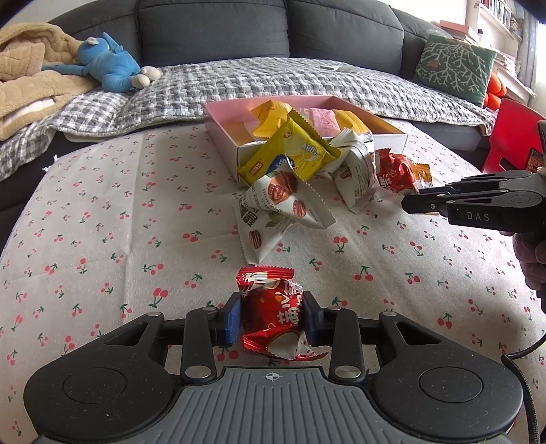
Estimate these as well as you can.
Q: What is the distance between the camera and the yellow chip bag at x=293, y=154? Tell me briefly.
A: 228 mm or so.
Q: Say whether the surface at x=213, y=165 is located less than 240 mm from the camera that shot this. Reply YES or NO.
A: NO
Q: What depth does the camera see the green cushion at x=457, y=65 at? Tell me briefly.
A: It's about 733 mm away.
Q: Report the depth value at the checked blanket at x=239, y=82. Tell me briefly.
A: Maybe 437 mm.
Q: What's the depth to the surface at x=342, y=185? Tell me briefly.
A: That's 256 mm.
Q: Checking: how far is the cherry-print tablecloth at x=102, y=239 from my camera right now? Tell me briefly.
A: 209 mm, roughly.
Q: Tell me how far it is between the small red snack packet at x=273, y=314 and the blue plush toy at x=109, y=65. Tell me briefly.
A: 786 mm
